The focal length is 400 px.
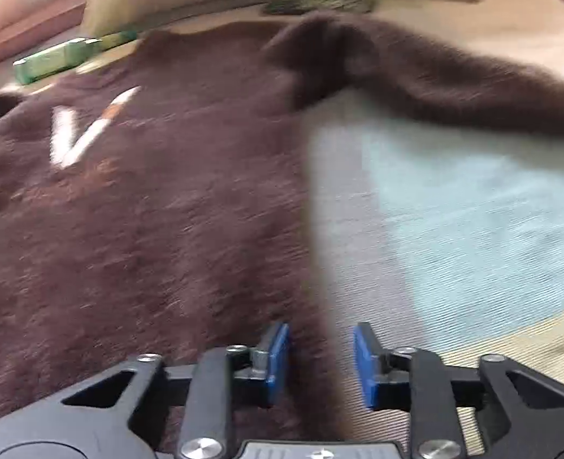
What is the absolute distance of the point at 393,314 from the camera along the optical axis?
0.642ft

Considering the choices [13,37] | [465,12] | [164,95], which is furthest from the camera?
[13,37]

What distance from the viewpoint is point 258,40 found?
40.8 cm

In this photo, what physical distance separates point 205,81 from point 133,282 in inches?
8.96

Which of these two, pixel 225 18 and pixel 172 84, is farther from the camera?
pixel 225 18

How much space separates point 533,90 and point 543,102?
0.012 meters

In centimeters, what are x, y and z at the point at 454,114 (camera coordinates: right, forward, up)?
(12.8, 27.5, 8.7)

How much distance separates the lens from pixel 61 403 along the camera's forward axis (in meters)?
0.066

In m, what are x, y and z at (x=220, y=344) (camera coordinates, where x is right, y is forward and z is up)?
(-0.030, 0.188, -0.055)

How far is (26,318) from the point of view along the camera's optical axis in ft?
0.712

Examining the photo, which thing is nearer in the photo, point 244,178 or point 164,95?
point 244,178

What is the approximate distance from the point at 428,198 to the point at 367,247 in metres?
0.055

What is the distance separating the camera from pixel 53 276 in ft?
0.777

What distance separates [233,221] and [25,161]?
267 millimetres

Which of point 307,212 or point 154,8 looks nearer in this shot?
point 307,212

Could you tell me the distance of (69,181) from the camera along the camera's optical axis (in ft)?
1.009

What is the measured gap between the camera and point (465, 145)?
268mm

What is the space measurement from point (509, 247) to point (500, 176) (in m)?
0.062

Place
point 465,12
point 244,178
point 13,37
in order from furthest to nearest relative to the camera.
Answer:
point 13,37 > point 465,12 > point 244,178

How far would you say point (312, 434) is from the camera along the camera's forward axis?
6.07 inches

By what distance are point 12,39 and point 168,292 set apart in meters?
0.979

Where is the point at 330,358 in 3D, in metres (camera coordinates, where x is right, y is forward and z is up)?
(0.022, 0.177, -0.059)

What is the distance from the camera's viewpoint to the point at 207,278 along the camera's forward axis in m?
0.215
